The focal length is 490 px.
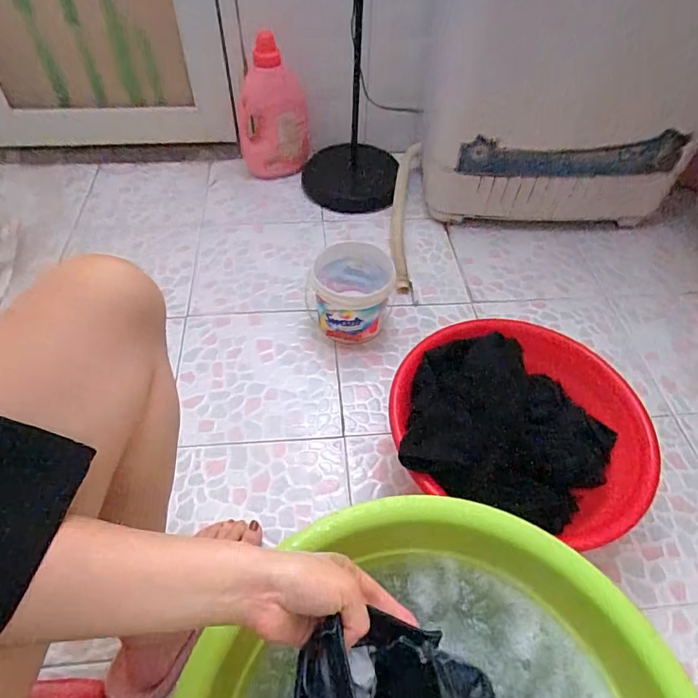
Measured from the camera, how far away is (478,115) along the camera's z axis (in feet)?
3.061

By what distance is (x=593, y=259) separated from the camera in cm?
114.4

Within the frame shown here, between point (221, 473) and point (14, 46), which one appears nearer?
point (221, 473)

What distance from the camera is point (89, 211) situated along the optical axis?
103.5 centimetres

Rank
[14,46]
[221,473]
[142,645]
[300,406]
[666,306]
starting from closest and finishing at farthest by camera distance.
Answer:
[142,645], [221,473], [300,406], [14,46], [666,306]

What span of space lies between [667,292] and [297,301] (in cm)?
83.3

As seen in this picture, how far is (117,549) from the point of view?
32.8cm

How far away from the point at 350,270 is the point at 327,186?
437 millimetres

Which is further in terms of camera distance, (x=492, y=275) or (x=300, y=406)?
(x=492, y=275)

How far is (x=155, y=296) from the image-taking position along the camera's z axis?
428 mm

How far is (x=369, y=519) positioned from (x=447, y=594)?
0.422ft

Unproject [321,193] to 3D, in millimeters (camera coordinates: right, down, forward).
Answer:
(-75, -417, 1311)

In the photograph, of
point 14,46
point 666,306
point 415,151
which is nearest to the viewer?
point 14,46

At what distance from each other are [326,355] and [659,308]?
29.89 inches

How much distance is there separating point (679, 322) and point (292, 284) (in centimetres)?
83.2

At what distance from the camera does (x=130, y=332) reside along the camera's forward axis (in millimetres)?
459

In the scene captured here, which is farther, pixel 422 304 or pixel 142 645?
pixel 422 304

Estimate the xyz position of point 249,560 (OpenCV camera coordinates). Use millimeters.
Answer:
(-72, 153, 354)

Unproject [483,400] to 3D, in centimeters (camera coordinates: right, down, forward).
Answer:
(21.5, 8.3, 78.3)

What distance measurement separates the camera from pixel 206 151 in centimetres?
121.6

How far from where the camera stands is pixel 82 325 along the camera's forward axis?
472 mm

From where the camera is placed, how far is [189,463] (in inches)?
30.52

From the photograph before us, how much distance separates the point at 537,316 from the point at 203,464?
2.285 feet
